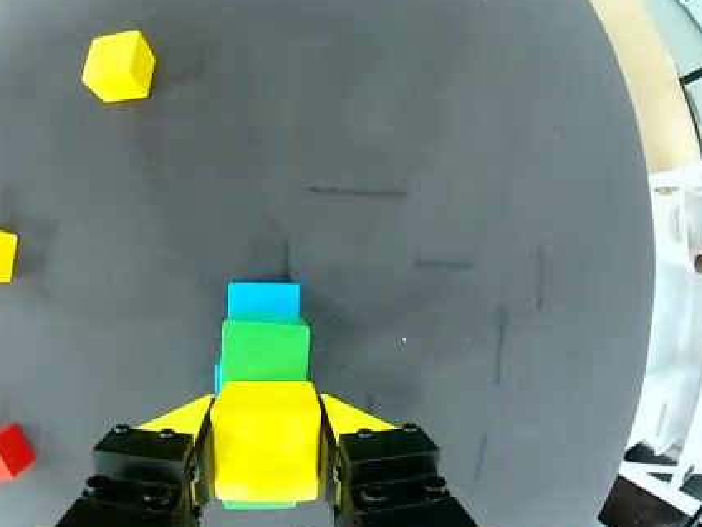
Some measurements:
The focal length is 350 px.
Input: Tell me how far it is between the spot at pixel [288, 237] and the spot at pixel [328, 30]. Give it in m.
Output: roughly 0.132 meters
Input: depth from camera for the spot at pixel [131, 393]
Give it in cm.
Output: roughly 15.2 centimeters
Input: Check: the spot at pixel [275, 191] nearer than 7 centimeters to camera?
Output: no
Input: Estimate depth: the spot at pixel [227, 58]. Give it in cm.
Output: roughly 16.8 centimeters
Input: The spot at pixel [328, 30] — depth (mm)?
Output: roughly 180 millimeters
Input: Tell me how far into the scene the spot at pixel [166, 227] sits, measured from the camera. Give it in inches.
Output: roughly 6.3 inches
